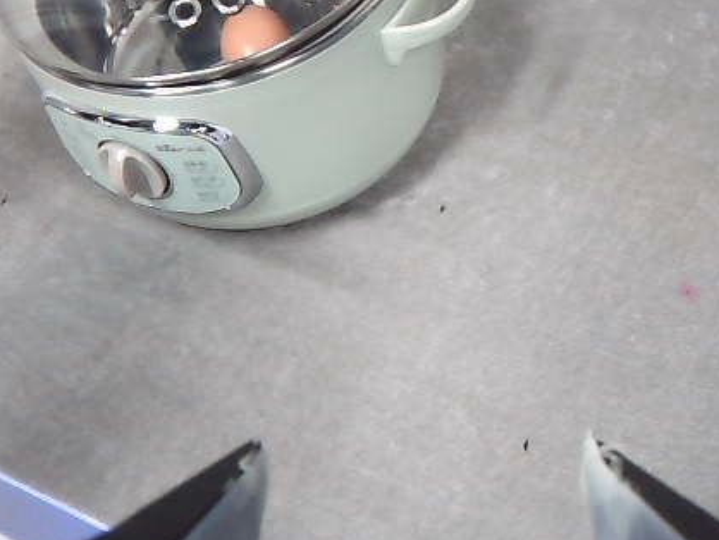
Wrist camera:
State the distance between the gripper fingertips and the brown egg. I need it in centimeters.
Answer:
43.0 cm
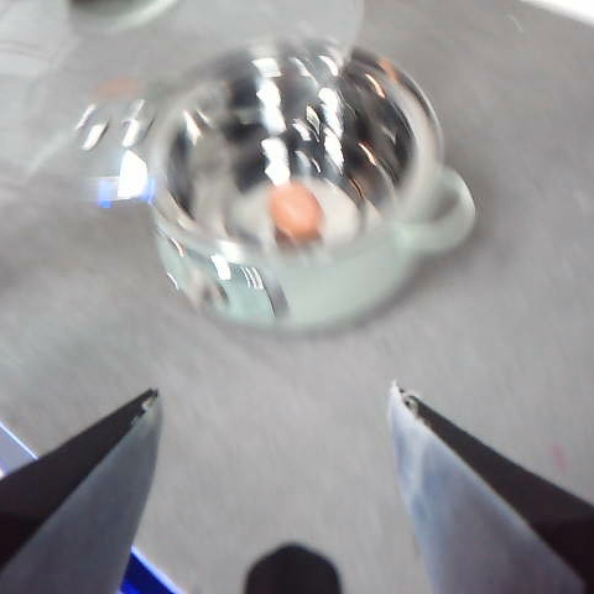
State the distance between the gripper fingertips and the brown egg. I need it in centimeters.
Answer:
37.6 cm
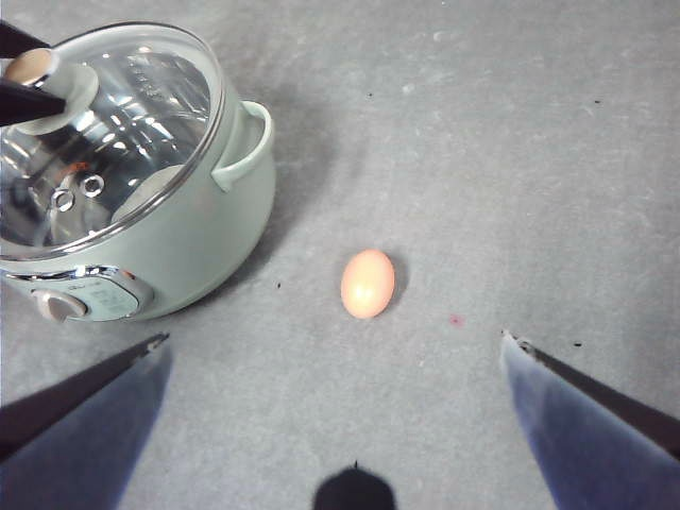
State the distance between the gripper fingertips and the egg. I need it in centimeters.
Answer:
25.0 cm
